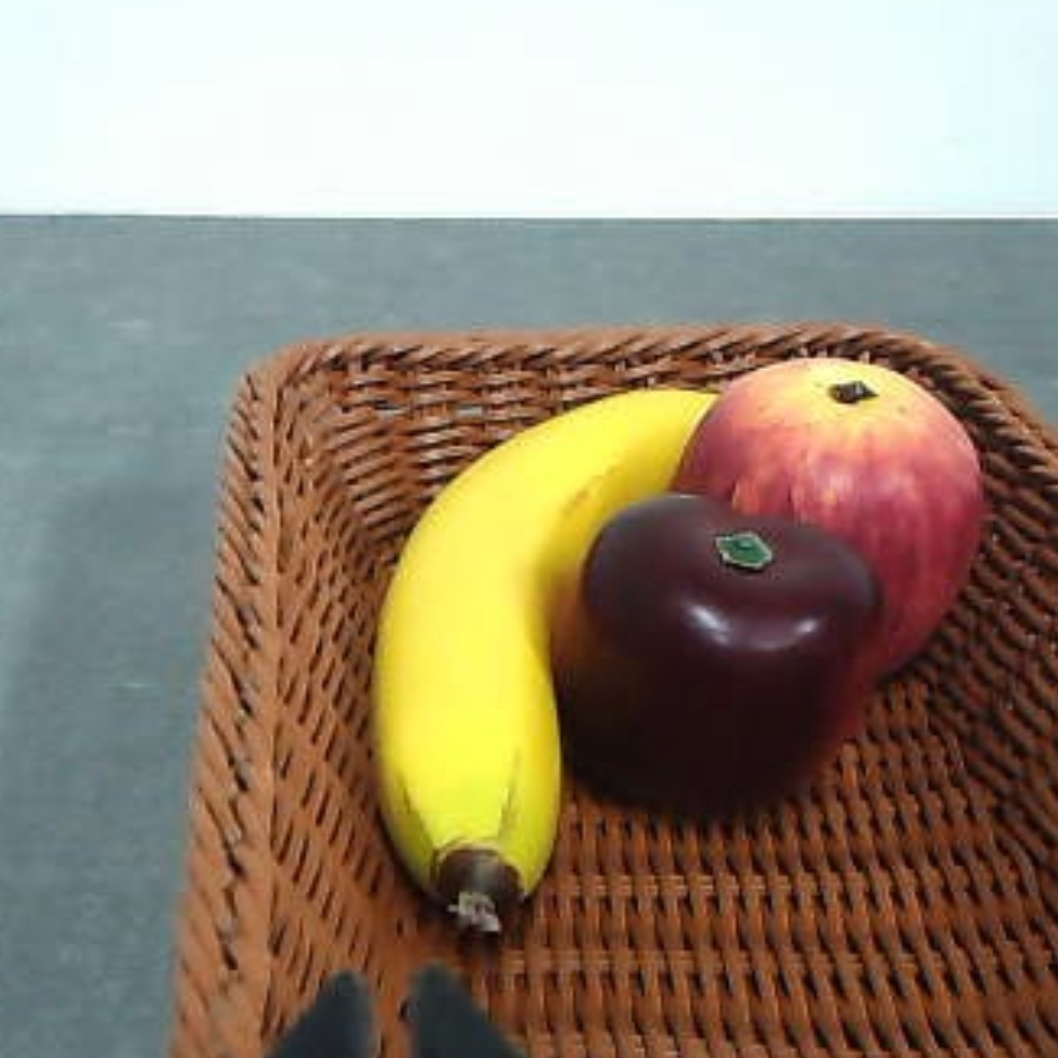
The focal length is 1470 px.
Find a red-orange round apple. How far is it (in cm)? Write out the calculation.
Position in the image: (835, 444)
Opposite edges: (737, 379), (960, 584)
Span in pixels = √((960 - 737)² + (584 - 379)²) = 303 px
True span ≈ 6.7 cm
Distance from the camera = focal length · true span / span in pixels = 1470 · 6.7 / 303 = 32.5 cm
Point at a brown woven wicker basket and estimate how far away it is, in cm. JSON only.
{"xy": [1007, 1040], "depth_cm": 25.9}
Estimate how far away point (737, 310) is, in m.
0.60
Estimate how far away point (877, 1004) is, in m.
0.27
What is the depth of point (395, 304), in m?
0.60
